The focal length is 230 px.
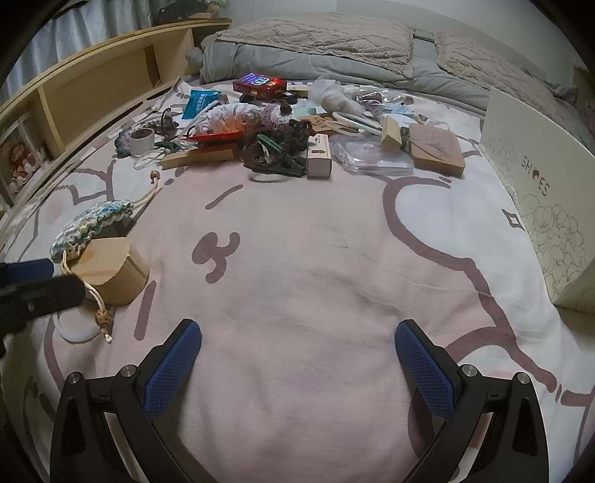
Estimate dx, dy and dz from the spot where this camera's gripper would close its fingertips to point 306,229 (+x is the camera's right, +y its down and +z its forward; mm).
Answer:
(3, -51, 1)

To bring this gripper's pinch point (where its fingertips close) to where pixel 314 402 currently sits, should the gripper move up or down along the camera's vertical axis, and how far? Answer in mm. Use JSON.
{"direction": "down", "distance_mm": 21}

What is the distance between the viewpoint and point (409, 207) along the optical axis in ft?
0.47

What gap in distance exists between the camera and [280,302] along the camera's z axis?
0.334 ft

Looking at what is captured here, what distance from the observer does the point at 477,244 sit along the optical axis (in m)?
0.12

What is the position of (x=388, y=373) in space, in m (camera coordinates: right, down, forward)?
(0.038, 0.050, 0.082)

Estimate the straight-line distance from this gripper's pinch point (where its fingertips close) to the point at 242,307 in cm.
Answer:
4.0

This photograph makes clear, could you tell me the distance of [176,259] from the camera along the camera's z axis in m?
0.12

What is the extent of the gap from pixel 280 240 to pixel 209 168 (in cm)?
11.6

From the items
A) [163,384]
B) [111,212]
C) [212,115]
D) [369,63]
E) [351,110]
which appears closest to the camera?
[163,384]

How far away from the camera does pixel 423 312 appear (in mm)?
96

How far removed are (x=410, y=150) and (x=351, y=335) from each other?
18.4cm

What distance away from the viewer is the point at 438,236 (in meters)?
0.13

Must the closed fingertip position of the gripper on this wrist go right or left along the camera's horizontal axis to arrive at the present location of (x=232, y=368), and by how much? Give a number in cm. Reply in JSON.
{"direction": "left", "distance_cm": 2.9}

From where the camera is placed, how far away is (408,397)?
0.244 ft

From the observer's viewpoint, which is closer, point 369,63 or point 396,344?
point 396,344

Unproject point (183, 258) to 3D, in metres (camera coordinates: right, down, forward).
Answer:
(-0.067, 0.002, 0.121)

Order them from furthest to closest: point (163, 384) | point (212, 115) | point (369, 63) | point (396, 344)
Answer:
point (369, 63), point (212, 115), point (396, 344), point (163, 384)

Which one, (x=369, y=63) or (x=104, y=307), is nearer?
(x=104, y=307)

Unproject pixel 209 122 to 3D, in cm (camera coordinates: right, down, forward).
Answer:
(-8.5, -12.8, 18.2)

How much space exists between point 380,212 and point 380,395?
0.350ft

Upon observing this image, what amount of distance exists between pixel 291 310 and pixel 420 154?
0.19 metres

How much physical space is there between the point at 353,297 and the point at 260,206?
8.3 cm

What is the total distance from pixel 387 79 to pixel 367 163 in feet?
1.87

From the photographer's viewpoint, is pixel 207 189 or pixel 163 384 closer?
pixel 163 384

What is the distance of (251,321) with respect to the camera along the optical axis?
0.321 ft

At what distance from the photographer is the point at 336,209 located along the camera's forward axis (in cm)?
14.0
